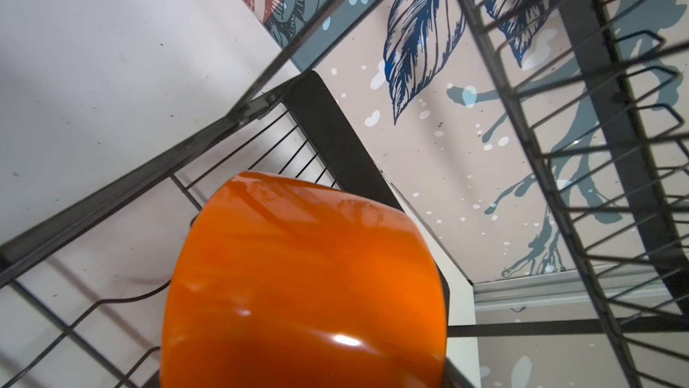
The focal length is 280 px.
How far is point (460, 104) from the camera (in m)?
0.395
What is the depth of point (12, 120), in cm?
15.7
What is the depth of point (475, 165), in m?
0.448
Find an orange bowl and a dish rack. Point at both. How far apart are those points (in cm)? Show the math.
Orange bowl: pixel (305, 331), depth ≈ 7.2 cm
Dish rack: pixel (294, 117), depth ≈ 29.7 cm
Difference across the image ≈ 11.6 cm
Depth difference = 29.7 - 7.2 = 22.5 cm
Total distance = √(difference across the image² + depth difference²) = √(11.6² + 22.5²) = 25.3 cm
